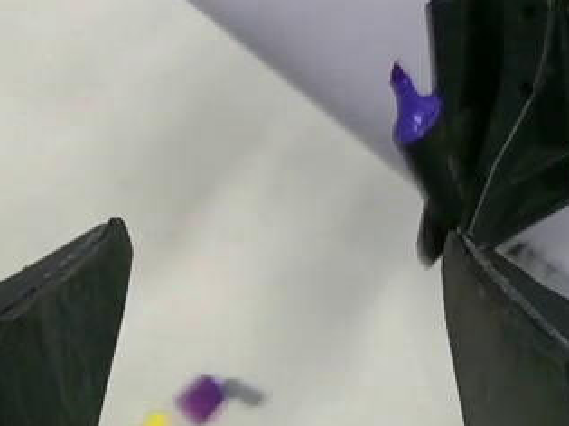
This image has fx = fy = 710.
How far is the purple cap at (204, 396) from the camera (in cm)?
51.4
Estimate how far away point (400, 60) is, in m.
0.84
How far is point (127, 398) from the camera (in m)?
0.51
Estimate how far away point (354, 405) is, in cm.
61.2
